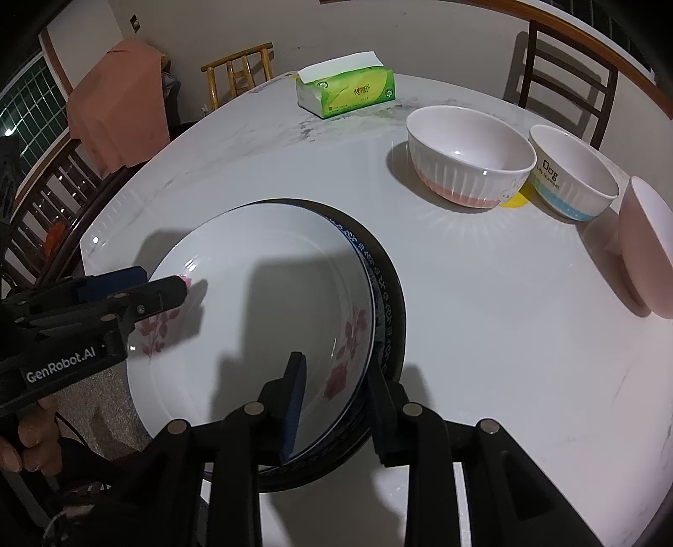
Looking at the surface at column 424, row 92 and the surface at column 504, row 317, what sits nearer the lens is the surface at column 504, row 317.
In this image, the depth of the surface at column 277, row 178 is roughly 26 centimetres.
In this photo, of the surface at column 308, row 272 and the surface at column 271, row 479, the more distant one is the surface at column 308, row 272.
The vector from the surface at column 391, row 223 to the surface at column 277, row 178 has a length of 14 centimetres.
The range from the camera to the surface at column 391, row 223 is 20 centimetres.
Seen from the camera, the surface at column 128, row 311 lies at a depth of 10 centimetres.
